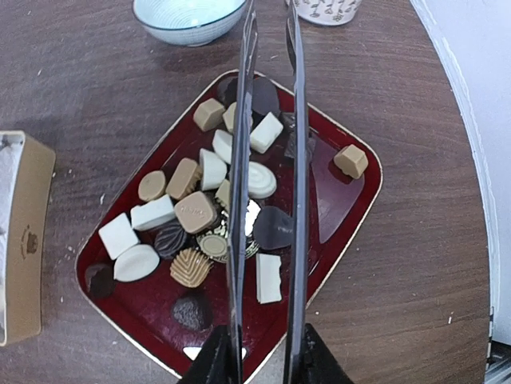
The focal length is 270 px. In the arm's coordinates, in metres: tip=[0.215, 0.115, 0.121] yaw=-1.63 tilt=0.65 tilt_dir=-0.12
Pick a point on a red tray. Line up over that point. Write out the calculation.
Red tray: at (139, 306)
Going straight down, the gripper lands at: (257, 297)
Gap right in the image ≈ -0.095 m
Gap up in the image ≈ -0.014 m
Image right, in the arm's axes = (cos(yaw), sin(yaw)) = (cos(-1.63), sin(-1.63)) = (-0.059, -0.998)
Image up, in the arm's axes = (-sin(yaw), cos(yaw)) = (0.998, -0.059)
Move = gap right × image right + gap up × image up = -0.095 × (-0.059, -0.998) + (-0.014) × (0.998, -0.059) = (-0.008, 0.096) m
New position = tip + move = (0.215, 0.115) + (-0.008, 0.096) = (0.207, 0.211) m
Length of the move = √((-0.008)² + 0.096²) = 0.096 m
Lined up already (within 0.02 m)? 0.096 ≥ 0.02, so no
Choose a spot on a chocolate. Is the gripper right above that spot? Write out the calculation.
Chocolate: at (171, 239)
Going straight down, the gripper lands at: (257, 297)
Gap right in the image ≈ -0.064 m
Gap up in the image ≈ 0.041 m
Image right, in the arm's axes = (cos(yaw), sin(yaw)) = (cos(-1.63), sin(-1.63)) = (-0.059, -0.998)
Image up, in the arm's axes = (-sin(yaw), cos(yaw)) = (0.998, -0.059)
Move = gap right × image right + gap up × image up = -0.064 × (-0.059, -0.998) + 0.041 × (0.998, -0.059) = (0.045, 0.061) m
New position = tip + move = (0.215, 0.115) + (0.045, 0.061) = (0.260, 0.176) m
Length of the move = √(0.045² + 0.061²) = 0.076 m
Lined up (within 0.02 m)? 0.076 ≥ 0.02, so no
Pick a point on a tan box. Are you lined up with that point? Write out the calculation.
Tan box: at (27, 200)
Going straight down, the gripper lands at: (257, 297)
Gap right in the image ≈ -0.201 m
Gap up in the image ≈ 0.066 m
Image right, in the arm's axes = (cos(yaw), sin(yaw)) = (cos(-1.63), sin(-1.63)) = (-0.059, -0.998)
Image up, in the arm's axes = (-sin(yaw), cos(yaw)) = (0.998, -0.059)
Move = gap right × image right + gap up × image up = -0.201 × (-0.059, -0.998) + 0.066 × (0.998, -0.059) = (0.078, 0.197) m
New position = tip + move = (0.215, 0.115) + (0.078, 0.197) = (0.293, 0.312) m
Length of the move = √(0.078² + 0.197²) = 0.212 m
Lined up (within 0.02 m)? 0.212 ≥ 0.02, so no
